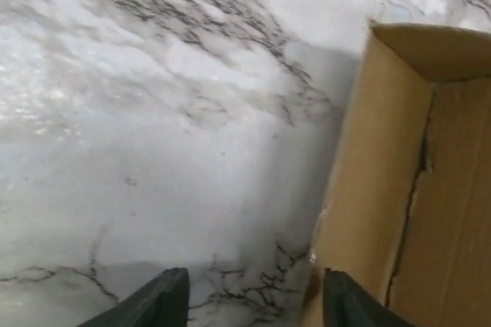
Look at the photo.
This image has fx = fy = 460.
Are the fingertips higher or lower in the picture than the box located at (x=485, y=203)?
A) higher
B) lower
B) lower
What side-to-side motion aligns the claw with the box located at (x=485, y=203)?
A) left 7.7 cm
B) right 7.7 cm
B) right 7.7 cm
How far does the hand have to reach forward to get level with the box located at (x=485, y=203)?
2.2 cm
